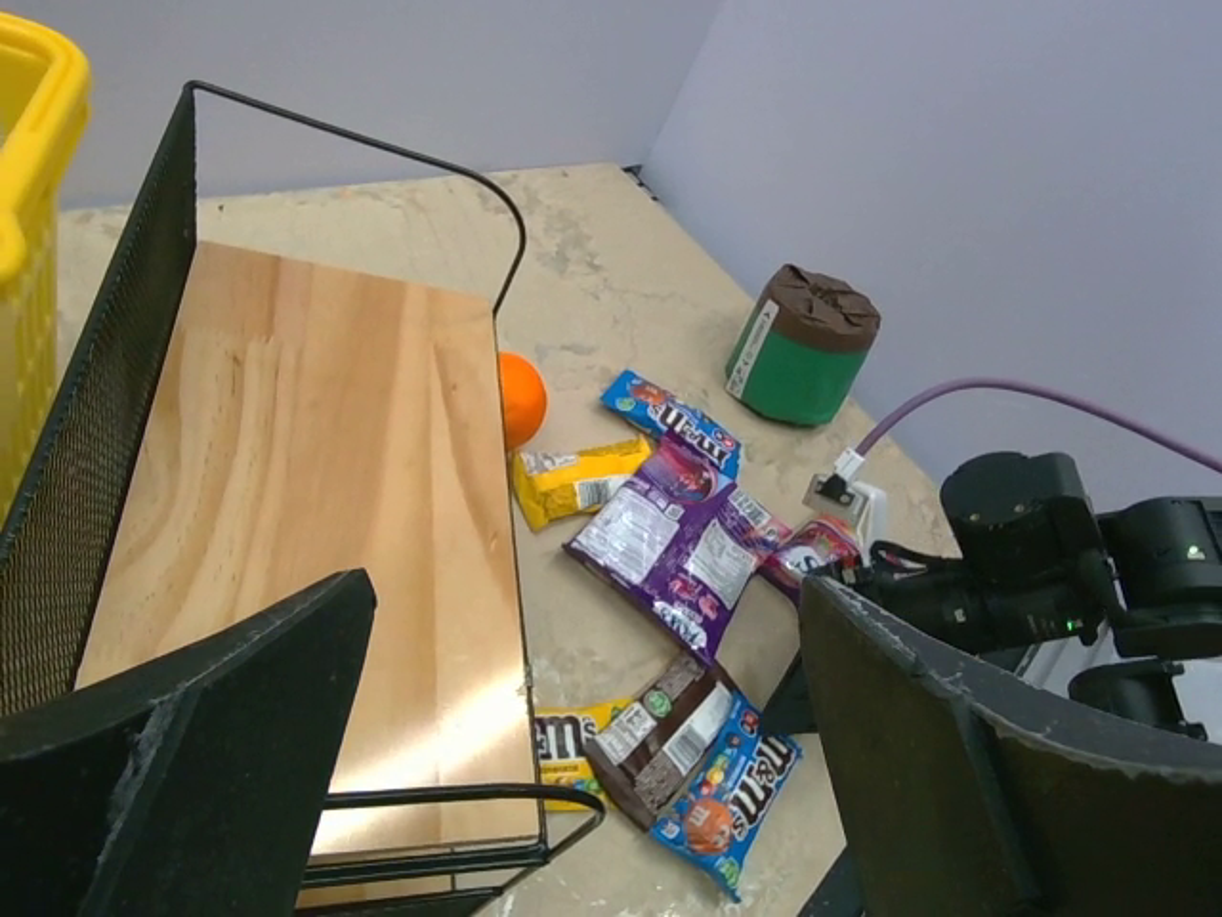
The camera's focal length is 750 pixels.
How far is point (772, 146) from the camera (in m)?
0.874
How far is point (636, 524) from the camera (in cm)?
56.2
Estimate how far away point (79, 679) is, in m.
0.234
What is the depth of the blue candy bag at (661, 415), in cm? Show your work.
Real size: about 13.0 cm
Edge pixels: (612, 386), (737, 460)
Size in the image = sqrt((737 - 612)^2 + (460 - 386)^2) = 145 px
Distance from the camera = focal length * real size / size in the image = 750 * 13.0 / 145 = 67.2 cm
